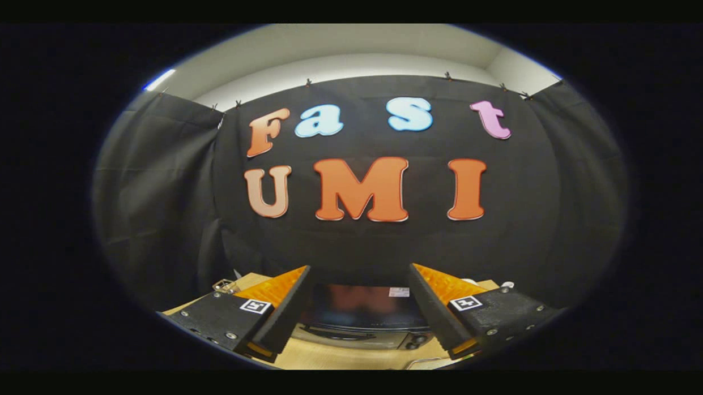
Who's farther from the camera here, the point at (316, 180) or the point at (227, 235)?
point at (227, 235)
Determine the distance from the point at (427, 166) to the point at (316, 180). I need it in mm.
419
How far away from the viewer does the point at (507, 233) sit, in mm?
523
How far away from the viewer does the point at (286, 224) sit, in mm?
761
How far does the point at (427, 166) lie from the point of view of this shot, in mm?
597
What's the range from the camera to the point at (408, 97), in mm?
618
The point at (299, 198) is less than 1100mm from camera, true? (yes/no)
Yes.
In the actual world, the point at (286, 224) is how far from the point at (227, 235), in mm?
481
